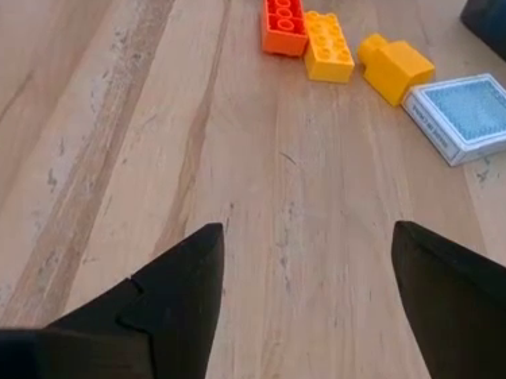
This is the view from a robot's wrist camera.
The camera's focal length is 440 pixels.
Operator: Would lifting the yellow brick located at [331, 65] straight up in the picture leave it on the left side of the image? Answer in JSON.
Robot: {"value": "no"}
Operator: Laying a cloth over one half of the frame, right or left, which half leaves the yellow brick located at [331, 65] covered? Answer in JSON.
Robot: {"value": "right"}
